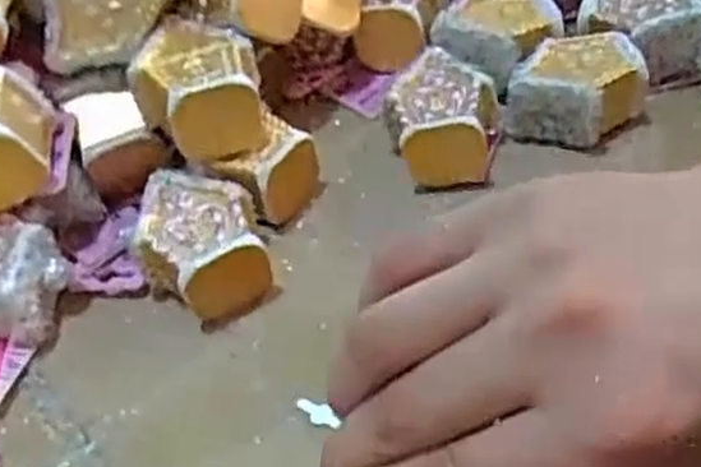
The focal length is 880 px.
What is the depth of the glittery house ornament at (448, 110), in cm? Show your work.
Edges: (433, 46), (433, 192)
Actual size ≈ 9.2 cm
Size in pixels = 192 − 46 = 146 px
Depth = focal length × actual size ÷ size in pixels = 880 × 9.2 ÷ 146 = 55.5 cm
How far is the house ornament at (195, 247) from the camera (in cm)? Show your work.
Edges: (203, 174), (203, 324)
Actual size ≈ 8.5 cm
Size in pixels = 324 − 174 = 150 px
Depth = focal length × actual size ÷ size in pixels = 880 × 8.5 ÷ 150 = 49.9 cm
